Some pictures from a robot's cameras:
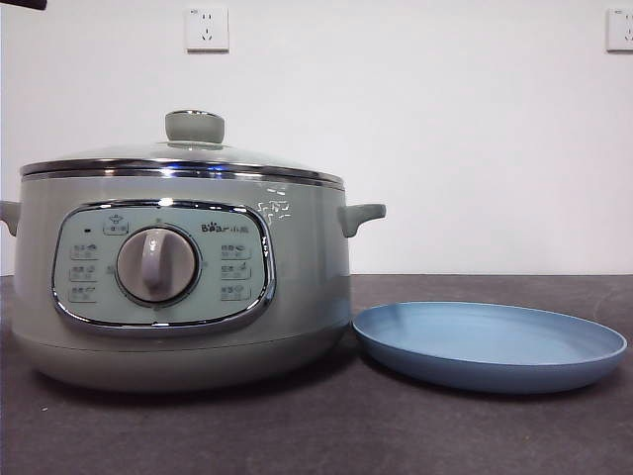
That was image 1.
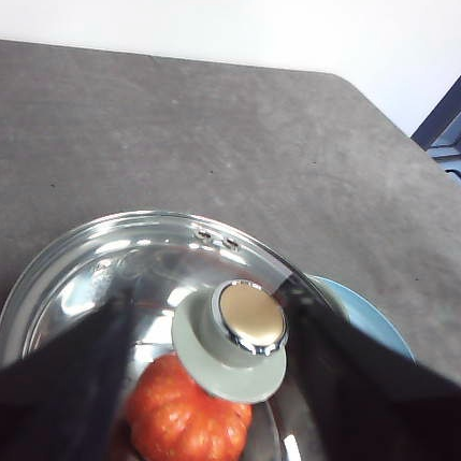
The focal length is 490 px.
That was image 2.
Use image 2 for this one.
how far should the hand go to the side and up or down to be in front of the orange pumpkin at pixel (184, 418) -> left 0.7 inches, then down 6.1 inches
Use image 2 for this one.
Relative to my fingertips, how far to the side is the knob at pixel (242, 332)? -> right 0.6 inches
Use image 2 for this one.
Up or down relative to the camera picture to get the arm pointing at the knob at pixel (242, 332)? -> down
